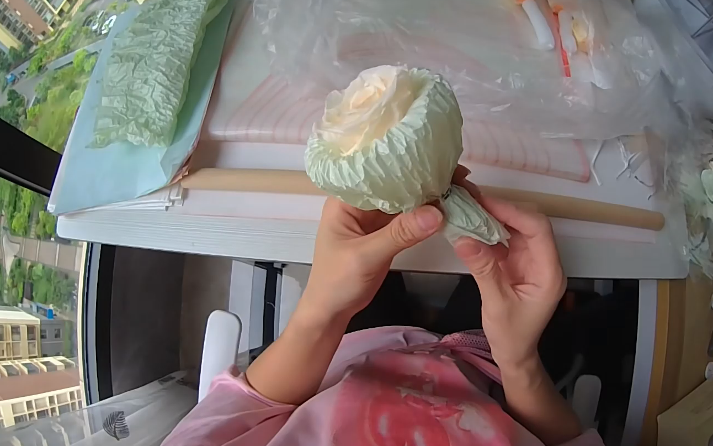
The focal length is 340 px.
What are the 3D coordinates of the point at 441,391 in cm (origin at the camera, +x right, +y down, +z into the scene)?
(9.0, 18.5, 33.2)

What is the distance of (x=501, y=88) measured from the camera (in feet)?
0.865

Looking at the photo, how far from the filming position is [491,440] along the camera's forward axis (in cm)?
21.3

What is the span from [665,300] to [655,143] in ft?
0.642

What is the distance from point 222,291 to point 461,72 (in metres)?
1.004

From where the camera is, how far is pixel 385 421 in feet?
0.767

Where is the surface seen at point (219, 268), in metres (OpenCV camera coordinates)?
(-0.443, 0.139, 1.028)

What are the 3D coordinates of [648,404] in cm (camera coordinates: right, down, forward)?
(36.5, 23.0, 26.2)

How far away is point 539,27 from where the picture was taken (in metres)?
0.313

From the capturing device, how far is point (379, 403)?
254 millimetres

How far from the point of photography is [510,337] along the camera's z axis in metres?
0.202

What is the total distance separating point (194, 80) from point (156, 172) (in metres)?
0.119

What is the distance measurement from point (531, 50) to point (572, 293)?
32.62 inches

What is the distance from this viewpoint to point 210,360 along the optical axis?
40.6 cm

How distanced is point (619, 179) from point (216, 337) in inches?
20.87

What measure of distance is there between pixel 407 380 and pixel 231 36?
1.470 ft

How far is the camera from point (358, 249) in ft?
0.631

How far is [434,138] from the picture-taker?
130 millimetres
